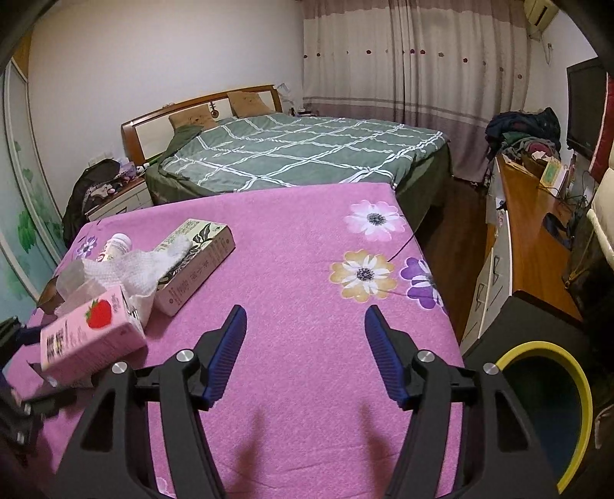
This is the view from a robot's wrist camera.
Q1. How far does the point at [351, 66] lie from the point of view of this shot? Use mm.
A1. around 2274 mm

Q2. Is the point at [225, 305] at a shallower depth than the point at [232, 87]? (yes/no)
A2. yes

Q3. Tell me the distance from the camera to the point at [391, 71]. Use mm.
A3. around 2036 mm

